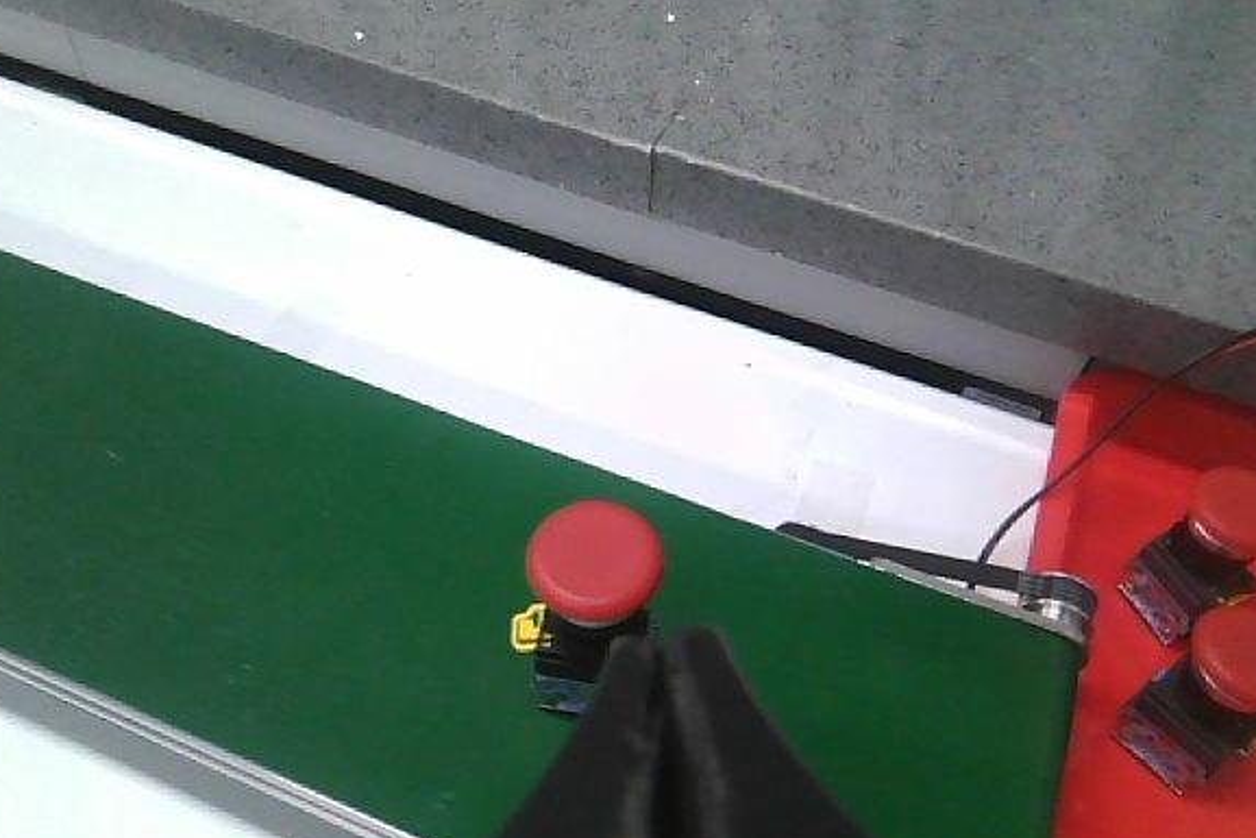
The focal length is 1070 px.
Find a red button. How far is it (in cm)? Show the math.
Pixel: (593, 553)
Opposite edges: (550, 515), (641, 606)
Apparent span = sqrt((641 - 550)**2 + (606 - 515)**2) = 129 px
Actual span ~ 3.8 cm
Distance from the camera = focal length * actual span / apparent span = 1070 * 3.8 / 129 = 31.5 cm
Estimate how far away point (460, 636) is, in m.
0.36
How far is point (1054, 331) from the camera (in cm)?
47.8
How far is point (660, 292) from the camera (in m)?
0.57
